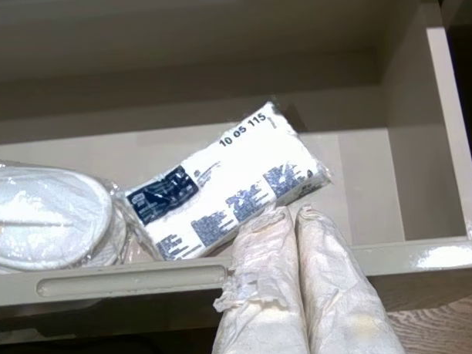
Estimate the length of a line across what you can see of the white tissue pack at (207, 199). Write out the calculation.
Real size ≈ 18.4 cm
Edge pixels: (145, 238), (300, 141)
Size in pixels = √((300 - 145)² + (238 - 141)²) = 183 px
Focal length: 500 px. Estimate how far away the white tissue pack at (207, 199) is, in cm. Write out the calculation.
Distance from the camera = focal length × real size / size in pixels = 500 × 18.4 / 183 = 50.3 cm
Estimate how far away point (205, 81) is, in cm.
55.3
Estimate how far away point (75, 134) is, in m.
0.545
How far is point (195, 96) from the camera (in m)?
0.551
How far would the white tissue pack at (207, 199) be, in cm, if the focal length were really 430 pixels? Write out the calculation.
Distance from the camera = focal length × real size / size in pixels = 430 × 18.4 / 183 = 43.2 cm
